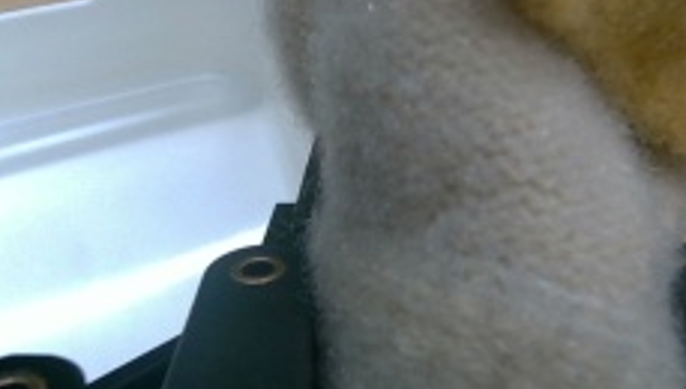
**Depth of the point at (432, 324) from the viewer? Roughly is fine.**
6 cm

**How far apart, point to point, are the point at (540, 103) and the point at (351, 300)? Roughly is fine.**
3 cm

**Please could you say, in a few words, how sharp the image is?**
Rather soft and blurry

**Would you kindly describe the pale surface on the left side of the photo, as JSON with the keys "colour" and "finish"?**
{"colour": "white", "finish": "smooth and slightly shiny"}

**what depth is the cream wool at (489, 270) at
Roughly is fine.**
6 cm

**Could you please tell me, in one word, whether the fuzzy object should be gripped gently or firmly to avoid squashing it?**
Gently

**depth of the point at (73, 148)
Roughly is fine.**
29 cm

